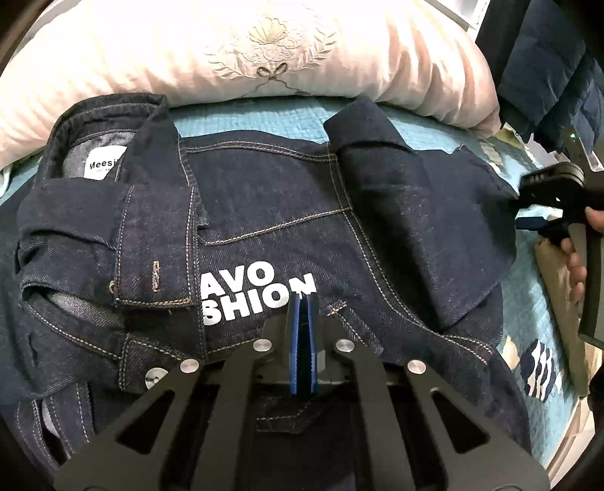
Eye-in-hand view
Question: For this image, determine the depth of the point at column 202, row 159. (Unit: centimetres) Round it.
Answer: about 17 cm

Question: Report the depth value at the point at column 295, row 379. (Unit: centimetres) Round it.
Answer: about 7 cm

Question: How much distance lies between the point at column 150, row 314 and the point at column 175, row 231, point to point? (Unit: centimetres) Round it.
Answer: about 5 cm

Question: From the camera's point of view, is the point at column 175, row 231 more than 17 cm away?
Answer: no

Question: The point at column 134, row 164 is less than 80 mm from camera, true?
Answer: no

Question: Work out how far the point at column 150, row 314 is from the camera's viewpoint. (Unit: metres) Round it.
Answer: about 0.09 m

